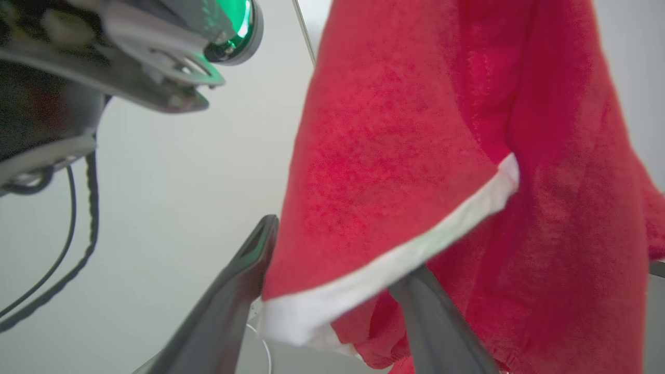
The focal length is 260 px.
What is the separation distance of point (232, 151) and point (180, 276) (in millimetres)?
306

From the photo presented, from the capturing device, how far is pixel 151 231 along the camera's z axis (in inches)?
21.54

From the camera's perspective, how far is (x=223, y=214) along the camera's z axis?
23.13 inches

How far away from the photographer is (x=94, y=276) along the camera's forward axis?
512 mm

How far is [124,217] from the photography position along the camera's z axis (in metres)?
0.523

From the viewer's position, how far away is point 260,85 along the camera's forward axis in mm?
582

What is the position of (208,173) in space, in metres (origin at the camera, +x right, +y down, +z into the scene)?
(-0.274, -0.074, 0.570)

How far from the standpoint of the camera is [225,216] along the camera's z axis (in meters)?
0.590

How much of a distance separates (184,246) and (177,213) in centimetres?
7.7

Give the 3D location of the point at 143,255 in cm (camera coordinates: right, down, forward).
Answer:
(-40.8, 10.8, 54.5)

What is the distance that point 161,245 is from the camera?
0.555 m

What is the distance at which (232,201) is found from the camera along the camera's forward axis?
1.941ft

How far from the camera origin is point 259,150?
59.5 cm

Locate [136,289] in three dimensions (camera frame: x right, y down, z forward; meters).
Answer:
(-0.424, 0.183, 0.544)

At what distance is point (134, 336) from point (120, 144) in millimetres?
419

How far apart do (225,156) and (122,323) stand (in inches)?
17.01

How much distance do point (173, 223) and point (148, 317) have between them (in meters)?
0.219
